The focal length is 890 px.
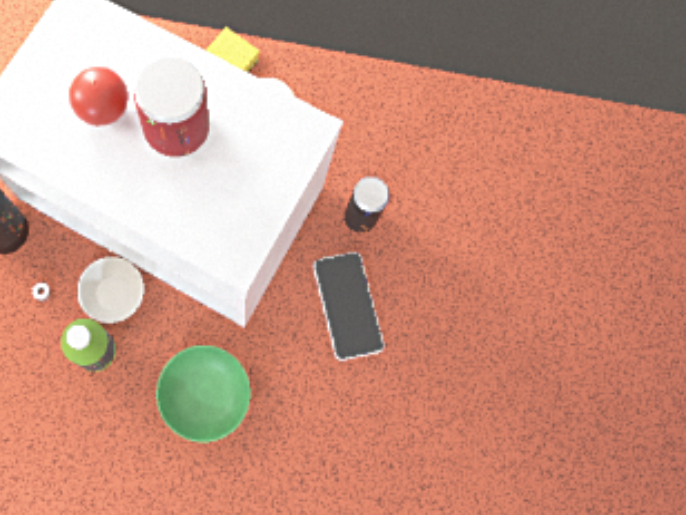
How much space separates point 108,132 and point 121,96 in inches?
2.57

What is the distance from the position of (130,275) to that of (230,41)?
419 mm

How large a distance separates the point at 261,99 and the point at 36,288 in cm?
48.0

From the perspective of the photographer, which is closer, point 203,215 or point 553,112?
point 203,215

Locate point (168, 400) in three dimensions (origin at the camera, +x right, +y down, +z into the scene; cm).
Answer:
(-25.9, 21.1, 132.1)

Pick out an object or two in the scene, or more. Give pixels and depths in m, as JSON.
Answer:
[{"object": "bowl", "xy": [203, 393], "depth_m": 1.340}, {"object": "bottle", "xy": [87, 344], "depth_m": 1.206}, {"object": "can", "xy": [366, 203], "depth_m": 1.297}]

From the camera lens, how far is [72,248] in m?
1.368

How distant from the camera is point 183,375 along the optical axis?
134.0 centimetres

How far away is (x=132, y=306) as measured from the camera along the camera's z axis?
4.406ft

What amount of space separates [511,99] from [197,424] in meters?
0.731

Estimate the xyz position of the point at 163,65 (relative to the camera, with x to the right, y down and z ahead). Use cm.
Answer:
(-20.8, -22.2, 100.7)

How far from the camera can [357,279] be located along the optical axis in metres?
1.401

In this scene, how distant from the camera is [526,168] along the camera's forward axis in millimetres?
1481

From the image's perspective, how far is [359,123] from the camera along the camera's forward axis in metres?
1.467

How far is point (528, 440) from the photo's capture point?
1386mm

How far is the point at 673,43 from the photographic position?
7.969 feet
